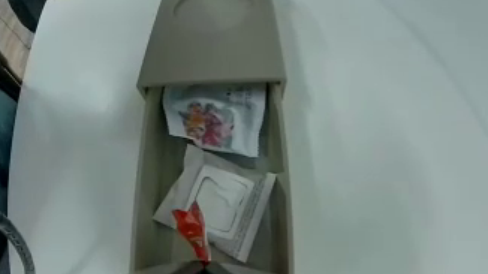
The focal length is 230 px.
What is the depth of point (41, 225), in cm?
22.0
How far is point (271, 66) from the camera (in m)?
0.16
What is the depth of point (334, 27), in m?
0.25
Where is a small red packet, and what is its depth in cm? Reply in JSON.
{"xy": [192, 228], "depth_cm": 12.0}
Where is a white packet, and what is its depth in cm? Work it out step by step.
Position in the image: (222, 119)
Opposite edges: (166, 120), (262, 120)
Size in the image = 262 − 166 = 96 px
Actual size ≈ 8.2 cm
Depth = focal length × actual size ÷ size in the image = 230 × 8.2 ÷ 96 = 19.6 cm
